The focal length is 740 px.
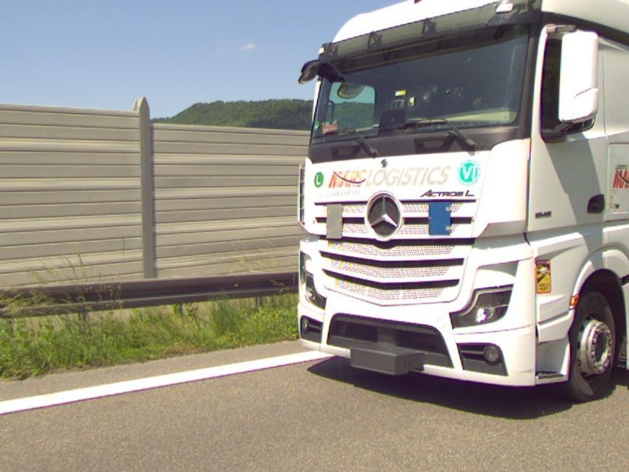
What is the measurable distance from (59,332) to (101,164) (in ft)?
11.2

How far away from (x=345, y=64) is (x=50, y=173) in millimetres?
4346

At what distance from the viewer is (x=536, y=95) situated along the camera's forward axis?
5.89 m

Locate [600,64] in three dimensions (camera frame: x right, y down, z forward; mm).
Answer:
(2166, -1273, 5896)

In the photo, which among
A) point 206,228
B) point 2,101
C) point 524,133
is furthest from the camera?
point 206,228

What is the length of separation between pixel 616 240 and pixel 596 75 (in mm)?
1531

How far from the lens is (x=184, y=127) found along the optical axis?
35.8 feet

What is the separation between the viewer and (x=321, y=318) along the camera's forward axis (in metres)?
7.28

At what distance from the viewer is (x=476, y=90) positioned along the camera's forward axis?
8404 mm

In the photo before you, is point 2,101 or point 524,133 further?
point 2,101

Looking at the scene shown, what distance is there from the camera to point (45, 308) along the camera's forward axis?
714 cm

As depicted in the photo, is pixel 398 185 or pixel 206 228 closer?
pixel 398 185

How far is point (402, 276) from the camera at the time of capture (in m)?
6.47

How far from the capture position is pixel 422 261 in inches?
258

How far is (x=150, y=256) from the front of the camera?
414 inches

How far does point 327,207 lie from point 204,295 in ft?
7.65

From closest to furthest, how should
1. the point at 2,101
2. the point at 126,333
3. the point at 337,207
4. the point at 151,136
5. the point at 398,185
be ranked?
the point at 398,185, the point at 337,207, the point at 126,333, the point at 2,101, the point at 151,136

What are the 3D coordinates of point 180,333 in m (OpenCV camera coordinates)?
(-1.52, 1.06, 8.18)

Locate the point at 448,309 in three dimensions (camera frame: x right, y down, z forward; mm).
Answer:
(1070, 570, 6156)

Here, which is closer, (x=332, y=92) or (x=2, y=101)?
(x=332, y=92)

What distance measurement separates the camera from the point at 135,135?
1029cm

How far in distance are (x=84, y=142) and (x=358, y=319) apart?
495 cm

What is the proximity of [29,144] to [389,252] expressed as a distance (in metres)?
5.19
